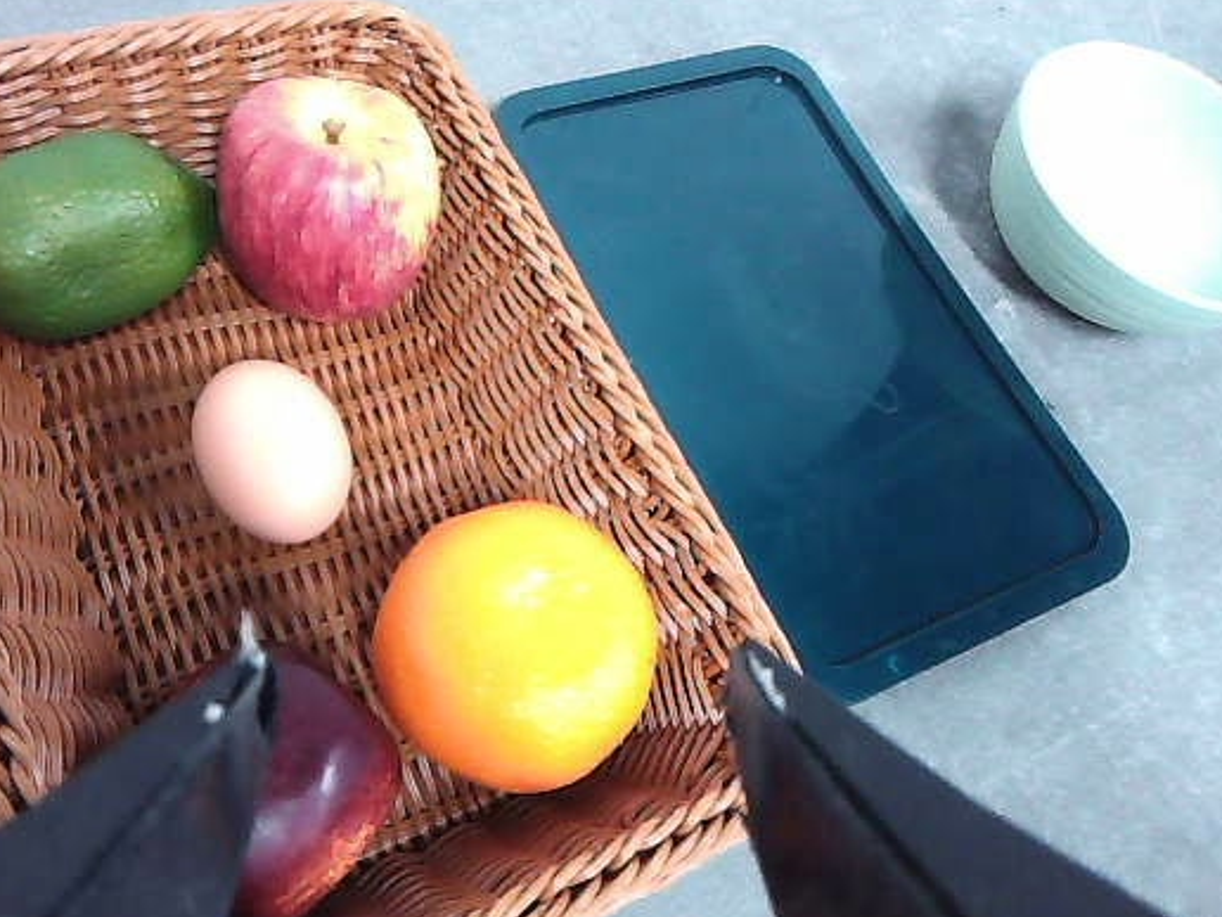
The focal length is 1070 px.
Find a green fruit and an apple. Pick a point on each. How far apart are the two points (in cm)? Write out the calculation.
Green fruit: at (79, 231), depth ≈ 31.4 cm
Apple: at (325, 159), depth ≈ 31.9 cm
Offset across the image ≈ 7.4 cm
Depth offset = 31.9 − 31.4 = 0.5 cm
Straight-line distance = √(offset across the image² + depth offset²) = √(7.4² + 0.5²) = 7.4 cm
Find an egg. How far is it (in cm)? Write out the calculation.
Pixel: (273, 456)
Edges: (207, 385), (337, 515)
Span in the image = √((337 − 207)² + (515 − 385)²) = 184 px
True span ≈ 5.4 cm
Depth = focal length × true span ÷ span in the image = 1070 × 5.4 ÷ 184 = 31.4 cm
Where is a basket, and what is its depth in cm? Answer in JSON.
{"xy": [88, 576], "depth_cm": 31.6}
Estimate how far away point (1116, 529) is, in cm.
41.2
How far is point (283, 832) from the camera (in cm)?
24.5
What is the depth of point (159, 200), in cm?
33.0
